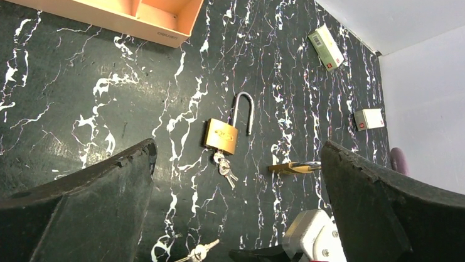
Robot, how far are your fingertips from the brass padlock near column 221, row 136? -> 28.9 cm
